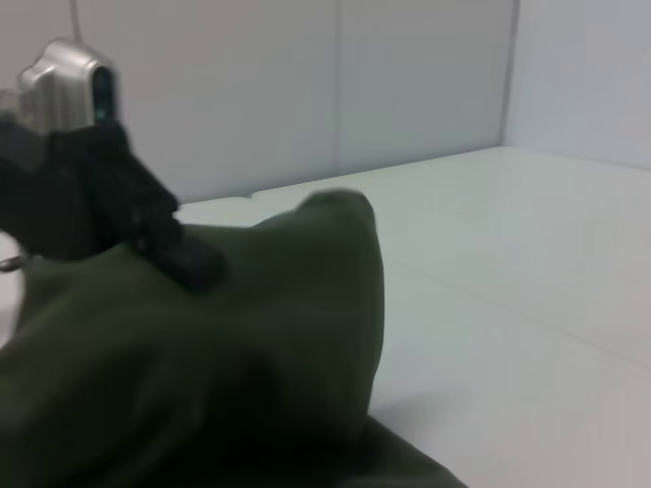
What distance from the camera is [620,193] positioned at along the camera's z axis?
2.996 ft

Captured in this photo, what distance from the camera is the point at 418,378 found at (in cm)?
44.6

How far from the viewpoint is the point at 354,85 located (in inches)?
41.51

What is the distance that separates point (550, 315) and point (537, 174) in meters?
0.561

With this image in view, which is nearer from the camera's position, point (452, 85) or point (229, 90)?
point (229, 90)

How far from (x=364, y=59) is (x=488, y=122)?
13.41 inches

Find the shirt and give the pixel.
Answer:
(255, 356)

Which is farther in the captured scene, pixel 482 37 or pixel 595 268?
pixel 482 37

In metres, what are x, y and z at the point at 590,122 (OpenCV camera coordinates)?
(0.467, -0.223, 1.122)

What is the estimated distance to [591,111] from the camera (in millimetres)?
1116

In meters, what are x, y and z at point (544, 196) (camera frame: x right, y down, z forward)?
(0.312, -0.072, 0.909)

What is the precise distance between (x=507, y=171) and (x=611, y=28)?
291mm

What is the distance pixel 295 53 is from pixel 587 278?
579mm

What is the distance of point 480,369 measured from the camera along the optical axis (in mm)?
458

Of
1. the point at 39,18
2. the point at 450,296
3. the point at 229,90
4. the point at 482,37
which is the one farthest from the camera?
the point at 482,37

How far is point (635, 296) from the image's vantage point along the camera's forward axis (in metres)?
0.571

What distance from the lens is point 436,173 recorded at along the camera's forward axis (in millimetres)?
1077

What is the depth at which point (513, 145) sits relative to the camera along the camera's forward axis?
1.268 meters
